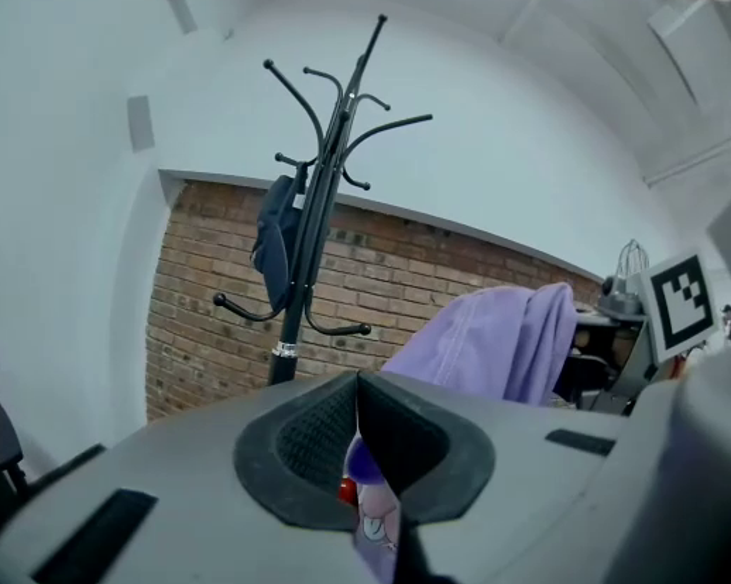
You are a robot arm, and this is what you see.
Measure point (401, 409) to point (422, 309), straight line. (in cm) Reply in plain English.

The segment joining point (401, 409) and point (422, 309) has a length of 78.4 cm.

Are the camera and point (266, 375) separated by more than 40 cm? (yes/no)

yes

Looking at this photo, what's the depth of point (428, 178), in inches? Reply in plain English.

From where the picture was taken, point (428, 178) is about 27.0 in away.

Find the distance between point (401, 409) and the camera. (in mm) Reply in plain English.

The range from the camera to point (401, 409) is 81 mm.

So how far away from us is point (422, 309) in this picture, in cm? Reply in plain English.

From the viewpoint of this photo, point (422, 309) is 83.5 cm away.

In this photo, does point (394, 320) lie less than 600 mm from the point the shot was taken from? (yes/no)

no

